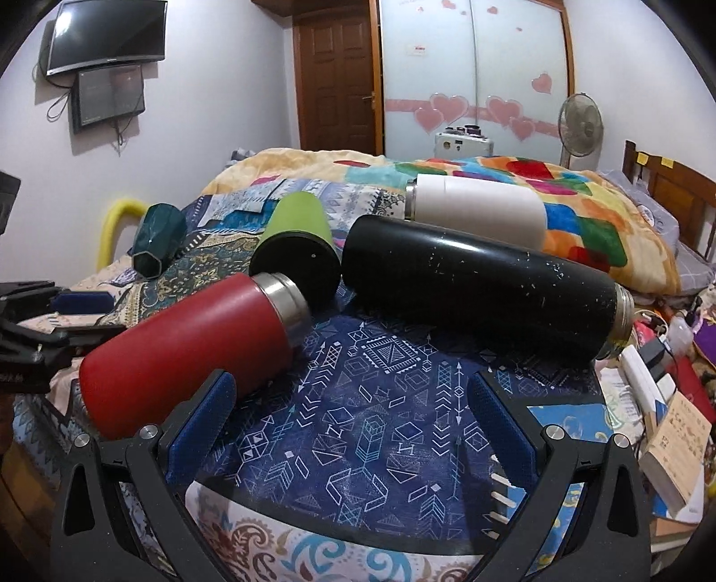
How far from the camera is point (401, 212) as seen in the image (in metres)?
0.515

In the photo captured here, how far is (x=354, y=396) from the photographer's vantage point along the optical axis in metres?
0.142

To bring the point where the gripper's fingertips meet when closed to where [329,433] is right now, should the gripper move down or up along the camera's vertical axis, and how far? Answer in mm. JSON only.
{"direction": "down", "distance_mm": 29}

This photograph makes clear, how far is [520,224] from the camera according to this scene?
0.208m

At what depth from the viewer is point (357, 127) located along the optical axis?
2.315 metres

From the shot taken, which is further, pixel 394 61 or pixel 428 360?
pixel 394 61

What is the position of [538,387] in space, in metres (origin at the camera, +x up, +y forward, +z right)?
(-0.055, 0.134, 0.115)

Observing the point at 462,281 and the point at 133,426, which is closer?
the point at 133,426

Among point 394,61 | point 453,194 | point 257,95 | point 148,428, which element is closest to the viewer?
point 148,428

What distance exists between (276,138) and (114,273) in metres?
2.280

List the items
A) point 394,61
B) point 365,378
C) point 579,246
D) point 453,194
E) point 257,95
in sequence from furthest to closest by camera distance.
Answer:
point 257,95 > point 394,61 > point 579,246 > point 453,194 > point 365,378

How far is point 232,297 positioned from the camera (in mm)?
125

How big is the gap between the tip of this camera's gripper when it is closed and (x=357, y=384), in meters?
0.023

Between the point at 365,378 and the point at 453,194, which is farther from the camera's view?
the point at 453,194

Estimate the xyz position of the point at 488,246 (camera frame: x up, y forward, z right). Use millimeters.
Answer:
(31, 153, 85)

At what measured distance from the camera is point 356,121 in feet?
7.481

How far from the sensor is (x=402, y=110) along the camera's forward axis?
1684 millimetres

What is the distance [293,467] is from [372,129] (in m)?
2.760

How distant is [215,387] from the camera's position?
92 mm

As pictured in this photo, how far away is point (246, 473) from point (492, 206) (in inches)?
10.25

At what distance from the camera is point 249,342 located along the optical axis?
0.121 metres

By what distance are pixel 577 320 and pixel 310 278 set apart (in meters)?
0.177

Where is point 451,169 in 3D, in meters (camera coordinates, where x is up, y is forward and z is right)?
(0.366, 0.700, 0.292)

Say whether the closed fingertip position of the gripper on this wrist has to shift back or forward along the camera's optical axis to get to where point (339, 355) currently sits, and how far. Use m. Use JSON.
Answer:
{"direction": "forward", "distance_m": 0.038}

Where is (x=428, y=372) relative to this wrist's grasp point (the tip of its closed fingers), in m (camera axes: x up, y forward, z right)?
(-0.008, 0.026, 0.045)

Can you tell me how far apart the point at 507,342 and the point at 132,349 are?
21.6 cm

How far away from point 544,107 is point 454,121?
0.765 m
